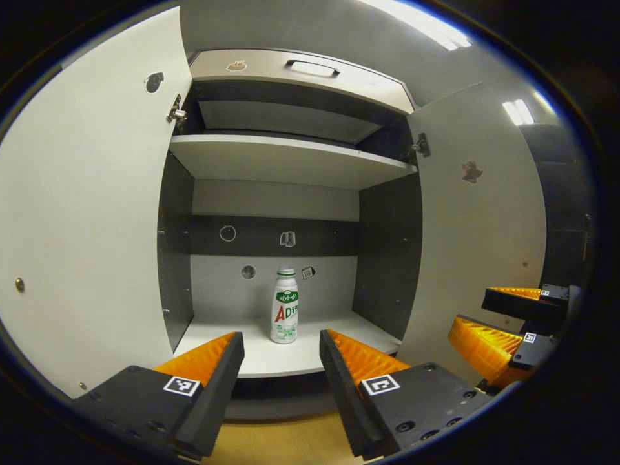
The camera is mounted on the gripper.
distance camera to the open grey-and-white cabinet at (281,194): 56.6 centimetres
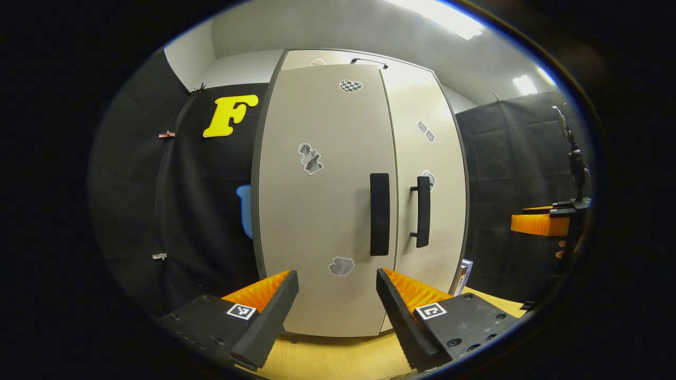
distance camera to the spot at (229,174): 67.0 centimetres
